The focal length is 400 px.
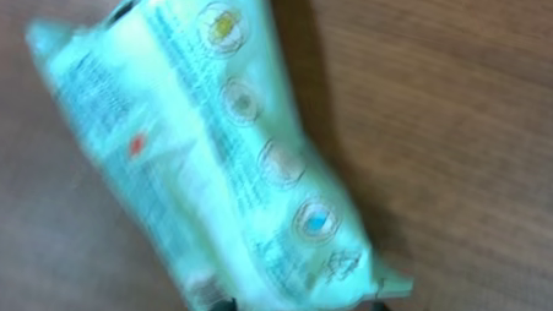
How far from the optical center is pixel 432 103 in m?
0.126

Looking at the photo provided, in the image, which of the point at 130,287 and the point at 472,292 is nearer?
the point at 472,292

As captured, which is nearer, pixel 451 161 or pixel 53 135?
pixel 451 161

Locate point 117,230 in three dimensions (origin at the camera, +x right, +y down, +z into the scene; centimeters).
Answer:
(-6.3, 3.0, 16.0)

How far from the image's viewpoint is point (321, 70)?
132 mm

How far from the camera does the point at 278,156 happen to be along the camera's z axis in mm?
115

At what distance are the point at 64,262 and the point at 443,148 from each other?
156 mm

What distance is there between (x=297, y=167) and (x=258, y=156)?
0.47 inches

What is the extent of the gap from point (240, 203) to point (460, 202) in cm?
7.3

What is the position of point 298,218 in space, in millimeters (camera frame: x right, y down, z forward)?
(7, 19, 117)

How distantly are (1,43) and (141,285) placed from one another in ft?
0.348

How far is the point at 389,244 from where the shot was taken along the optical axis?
0.452ft

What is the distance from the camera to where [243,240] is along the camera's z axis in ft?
0.395

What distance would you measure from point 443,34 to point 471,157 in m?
0.040

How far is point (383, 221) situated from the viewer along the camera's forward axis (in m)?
0.137

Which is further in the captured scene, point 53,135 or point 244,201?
point 53,135

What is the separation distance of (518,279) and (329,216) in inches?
2.89

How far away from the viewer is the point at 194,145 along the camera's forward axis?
11.9 cm

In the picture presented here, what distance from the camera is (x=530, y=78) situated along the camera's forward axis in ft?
0.390

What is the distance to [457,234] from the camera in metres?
0.132

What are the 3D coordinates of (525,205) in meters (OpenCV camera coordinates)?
(0.083, 0.016, 0.126)
